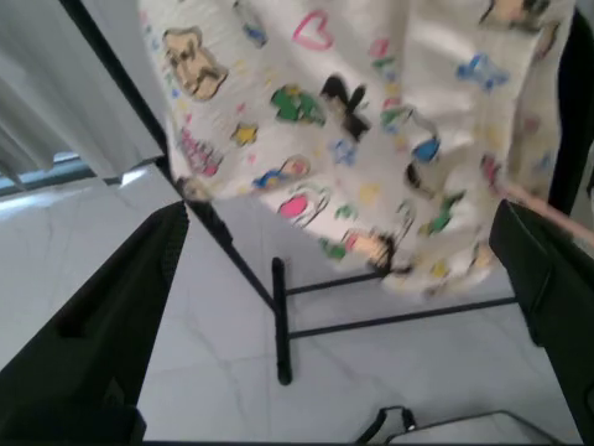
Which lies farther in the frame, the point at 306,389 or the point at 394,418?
the point at 306,389

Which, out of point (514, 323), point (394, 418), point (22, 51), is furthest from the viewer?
point (22, 51)

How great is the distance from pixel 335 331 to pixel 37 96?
4.117 ft

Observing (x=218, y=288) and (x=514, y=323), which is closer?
(x=514, y=323)

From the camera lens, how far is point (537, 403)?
0.99 meters

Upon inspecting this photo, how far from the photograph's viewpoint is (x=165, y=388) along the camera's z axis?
1212 mm

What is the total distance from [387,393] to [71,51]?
1458 mm

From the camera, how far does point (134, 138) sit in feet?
5.44

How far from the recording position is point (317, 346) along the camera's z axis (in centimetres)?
118.9

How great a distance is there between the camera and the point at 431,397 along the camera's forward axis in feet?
3.45

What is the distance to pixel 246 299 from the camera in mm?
1319

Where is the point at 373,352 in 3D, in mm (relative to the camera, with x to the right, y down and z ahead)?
(221, 374, 1146)

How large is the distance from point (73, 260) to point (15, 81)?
65.4cm

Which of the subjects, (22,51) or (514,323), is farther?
(22,51)

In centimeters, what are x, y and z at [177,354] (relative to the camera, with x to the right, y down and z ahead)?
(-37.3, 41.5, 126.4)

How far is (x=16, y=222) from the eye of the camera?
1.73 meters

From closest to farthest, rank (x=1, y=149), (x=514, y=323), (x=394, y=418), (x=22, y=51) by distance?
(x=394, y=418), (x=514, y=323), (x=22, y=51), (x=1, y=149)

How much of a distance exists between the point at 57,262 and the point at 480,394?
1.54m

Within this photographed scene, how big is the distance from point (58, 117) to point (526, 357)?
66.55 inches

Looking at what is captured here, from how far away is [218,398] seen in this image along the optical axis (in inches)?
45.79

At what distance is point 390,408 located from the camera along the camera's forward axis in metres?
0.93

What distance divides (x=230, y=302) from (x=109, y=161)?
32.55 inches

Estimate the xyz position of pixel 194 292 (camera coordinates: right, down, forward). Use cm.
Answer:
(-34.5, 23.9, 137.2)
